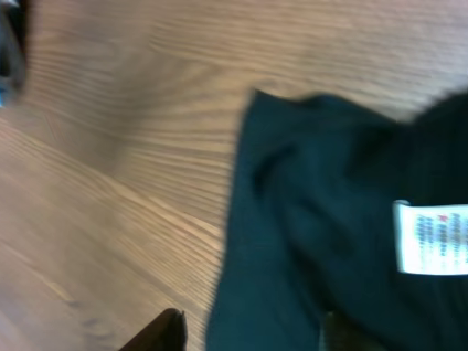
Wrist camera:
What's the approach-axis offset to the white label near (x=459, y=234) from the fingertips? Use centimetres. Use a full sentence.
Only counting the approach direction, the white label near (x=459, y=234) is forward of the fingertip plane by 8.6 centimetres.
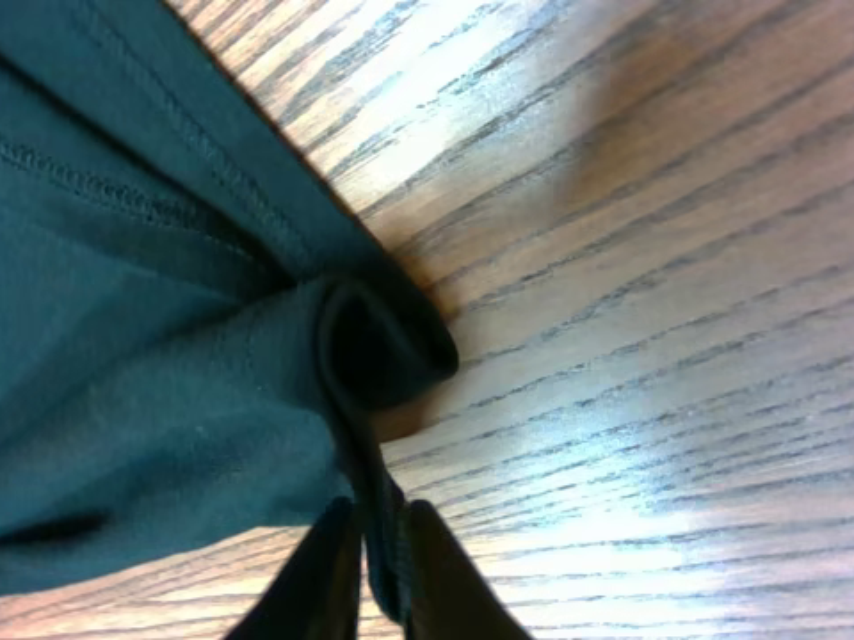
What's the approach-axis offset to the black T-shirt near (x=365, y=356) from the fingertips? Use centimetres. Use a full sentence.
Only counting the approach direction, the black T-shirt near (x=365, y=356) is forward of the fingertip plane by 4.2 centimetres.
